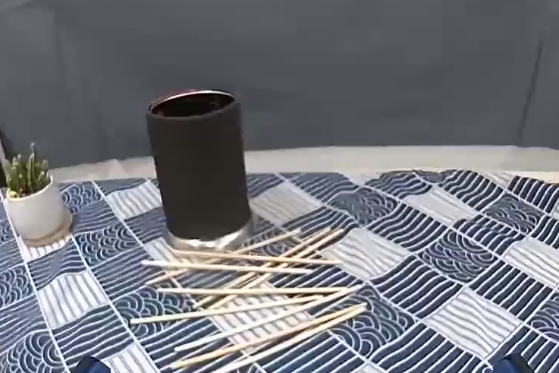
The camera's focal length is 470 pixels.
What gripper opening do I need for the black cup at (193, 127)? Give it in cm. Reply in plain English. The width across the black cup at (193, 127) works out to 9.9 centimetres.
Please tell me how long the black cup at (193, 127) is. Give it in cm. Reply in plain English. The object referred to as the black cup at (193, 127) is roughly 18.7 centimetres long.
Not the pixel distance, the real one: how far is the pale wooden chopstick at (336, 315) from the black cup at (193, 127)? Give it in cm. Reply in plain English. The 3D distance between the pale wooden chopstick at (336, 315) and the black cup at (193, 127) comes to 23.4 centimetres.
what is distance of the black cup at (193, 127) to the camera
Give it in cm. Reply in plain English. The camera sees the black cup at (193, 127) at a depth of 45.9 centimetres.
